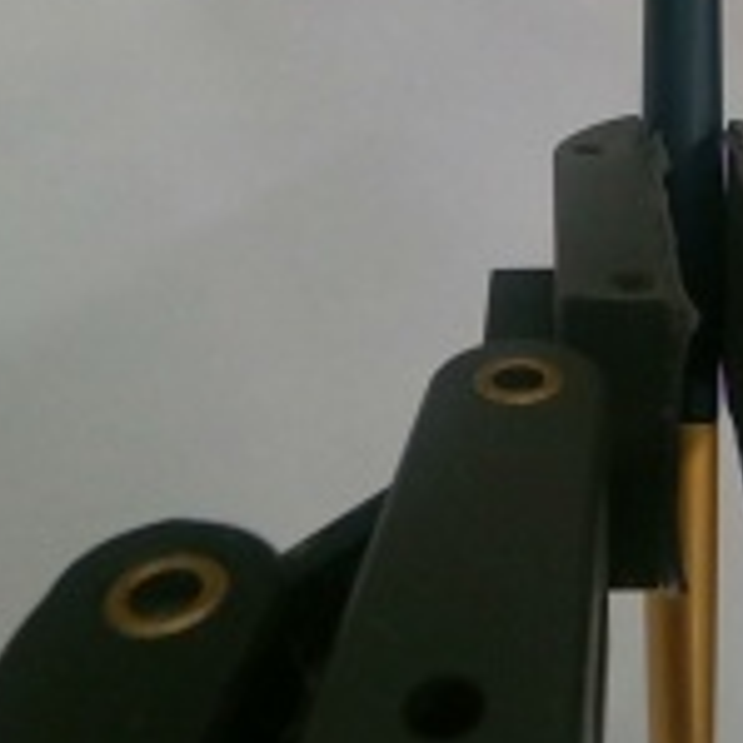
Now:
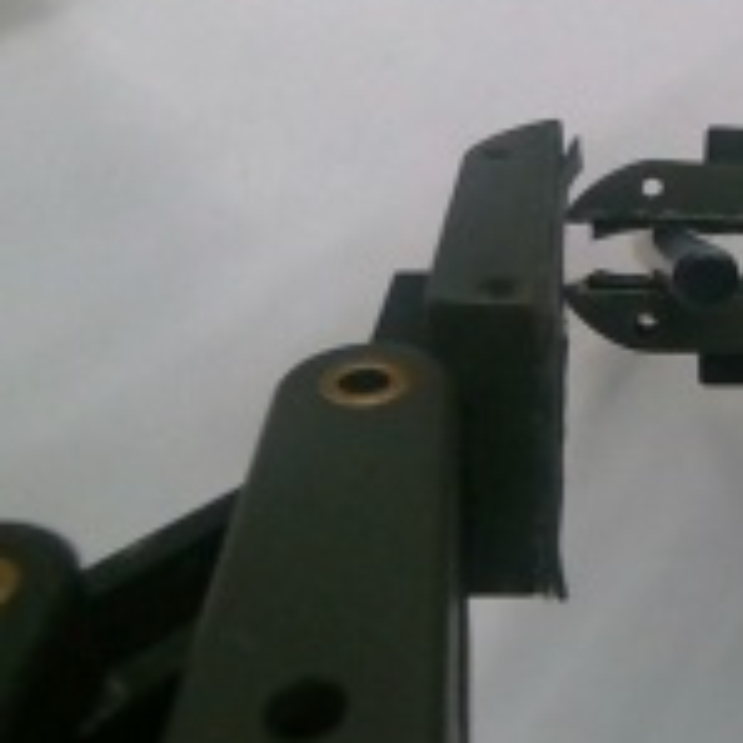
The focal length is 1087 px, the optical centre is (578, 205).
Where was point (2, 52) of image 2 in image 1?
out of view
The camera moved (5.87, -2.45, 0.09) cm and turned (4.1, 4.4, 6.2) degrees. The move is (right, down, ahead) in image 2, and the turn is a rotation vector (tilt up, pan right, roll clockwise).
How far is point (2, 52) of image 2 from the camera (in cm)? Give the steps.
Same point in image 1: out of view, so can't triangulate
Estimated depth ≈ 25.2 cm
